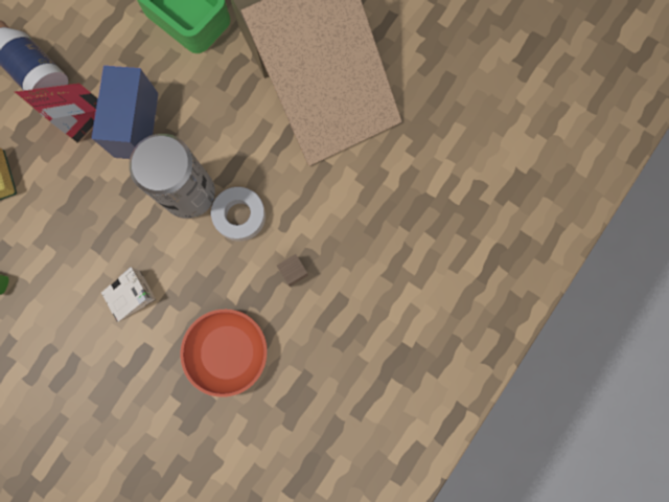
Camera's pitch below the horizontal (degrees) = 81
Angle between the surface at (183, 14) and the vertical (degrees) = 90
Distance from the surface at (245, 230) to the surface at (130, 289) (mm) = 149
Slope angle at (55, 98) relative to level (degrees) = 52
